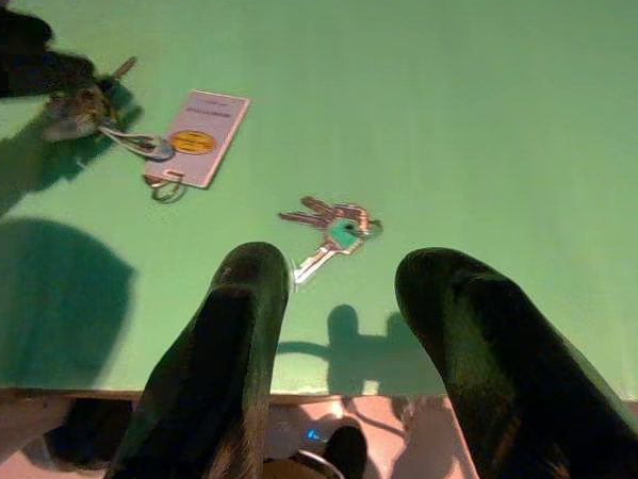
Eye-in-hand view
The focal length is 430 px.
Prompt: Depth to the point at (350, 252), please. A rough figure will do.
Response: I'd say 0.24 m.

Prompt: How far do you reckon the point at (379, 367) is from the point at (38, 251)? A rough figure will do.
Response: Around 0.23 m.

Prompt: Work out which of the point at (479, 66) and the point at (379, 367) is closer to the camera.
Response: The point at (379, 367), by the look of it.

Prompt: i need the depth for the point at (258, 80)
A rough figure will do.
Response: The point at (258, 80) sits about 0.30 m away.

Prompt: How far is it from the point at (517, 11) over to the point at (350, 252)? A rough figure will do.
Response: Approximately 0.21 m.

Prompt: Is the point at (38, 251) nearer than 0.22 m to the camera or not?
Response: No.

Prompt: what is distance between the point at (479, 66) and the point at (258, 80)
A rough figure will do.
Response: Straight line: 0.15 m.

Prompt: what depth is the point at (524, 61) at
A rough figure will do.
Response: I'd say 0.28 m.

